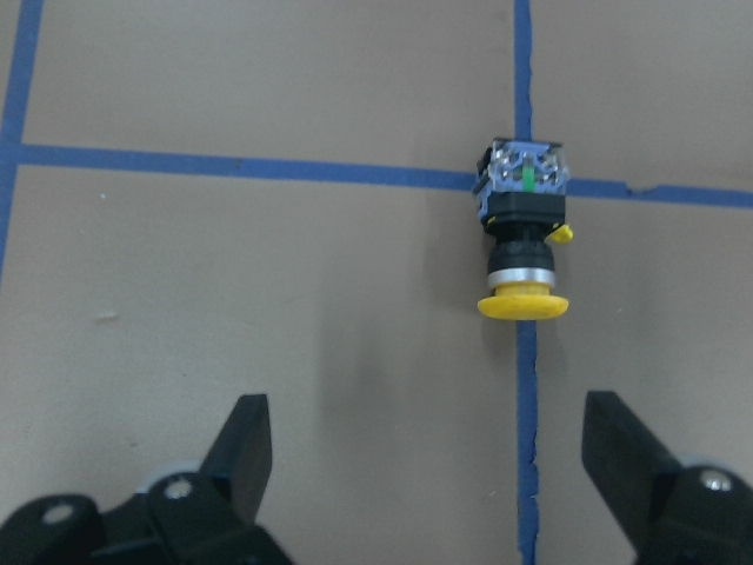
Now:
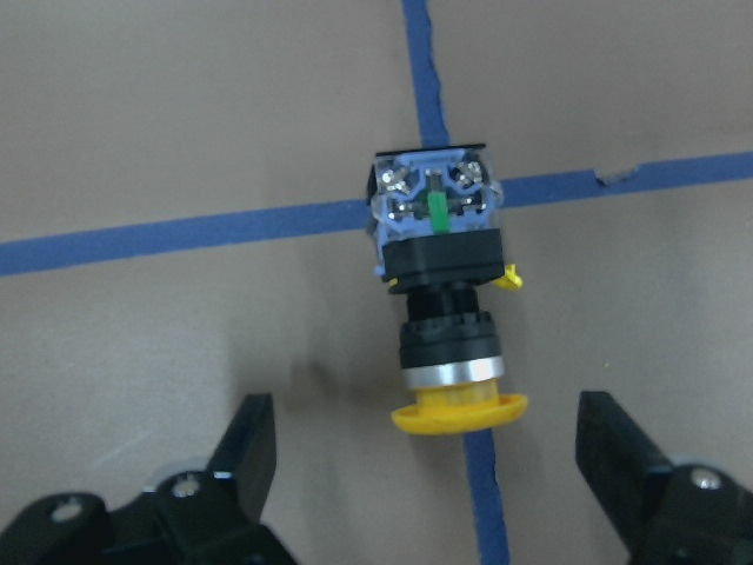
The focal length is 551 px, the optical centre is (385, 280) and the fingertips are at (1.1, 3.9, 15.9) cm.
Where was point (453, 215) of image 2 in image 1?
[537, 183]
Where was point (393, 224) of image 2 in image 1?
[499, 181]
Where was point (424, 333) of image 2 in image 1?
[509, 249]
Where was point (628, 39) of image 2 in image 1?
[662, 103]
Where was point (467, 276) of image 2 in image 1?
[541, 219]
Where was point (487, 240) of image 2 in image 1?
[556, 201]
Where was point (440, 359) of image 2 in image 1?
[518, 265]
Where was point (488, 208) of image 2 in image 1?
[559, 183]
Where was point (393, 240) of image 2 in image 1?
[497, 191]
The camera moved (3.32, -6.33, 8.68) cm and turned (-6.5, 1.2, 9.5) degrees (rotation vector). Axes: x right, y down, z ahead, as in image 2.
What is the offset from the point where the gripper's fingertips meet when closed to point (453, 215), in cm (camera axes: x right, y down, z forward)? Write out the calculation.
Same point in image 1: (537, 183)
Lens distortion: small
Without the rotation = (537, 183) rotated by (6.5, -1.2, -9.5) degrees = (505, 94)
Parallax in y = 94 - 215 = -121 px
Pixels from centre = 94 - 280 = -186 px
Depth = (focal length * move down - pixels from centre * move ahead) / parallax = (551 * (-6.33) - (-186) * 8.68) / (-121) = (-3487.83 - (-1614.48)) / (-121) = -1873.35 / (-121) = 15.5 cm
Right of the camera = (x - centre x) * depth / focal length = (453 - 385) * 15.5 / 551 = 1.9 cm
Down from the camera = (y - centre y) * depth / focal length = (215 - 280) * 15.5 / 551 = -1.8 cm
Offset = (right, down, depth) - fingertips = (1.9, -1.8, 15.5) - (1.1, 3.9, 15.9) = (0.8, -5.7, -0.4) cm
If I closed now, would that point be between the fingertips? no
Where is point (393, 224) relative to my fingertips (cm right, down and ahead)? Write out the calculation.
Same point in image 1: (499, 181)
Lens distortion: small
Without the rotation = (499, 181) rotated by (6.5, -1.2, -9.5) degrees = (467, 98)
Parallax in y = 98 - 224 = -126 px
Pixels from centre = 98 - 280 = -182 px
Depth = (focal length * move down - pixels from centre * move ahead) / parallax = (551 * (-6.33) - (-182) * 8.68) / (-126) = (-3487.83 - (-1579.76)) / (-126) = -1908.07 / (-126) = 15.1 cm
Right of the camera = (x - centre x) * depth / focal length = (393 - 385) * 15.1 / 551 = 0.2 cm
Down from the camera = (y - centre y) * depth / focal length = (224 - 280) * 15.1 / 551 = -1.5 cm
Offset = (right, down, depth) - fingertips = (0.2, -1.5, 15.1) - (1.1, 3.9, 15.9) = (-0.9, -5.4, -0.8) cm
If I closed now, would that point be between the fingertips? no
